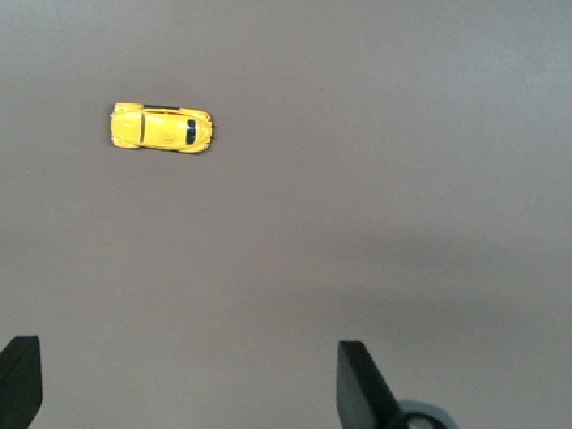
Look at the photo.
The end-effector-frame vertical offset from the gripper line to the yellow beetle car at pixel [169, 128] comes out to 0.06 m up.
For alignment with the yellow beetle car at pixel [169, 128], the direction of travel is left.
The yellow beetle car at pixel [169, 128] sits 0.52 m from the camera.
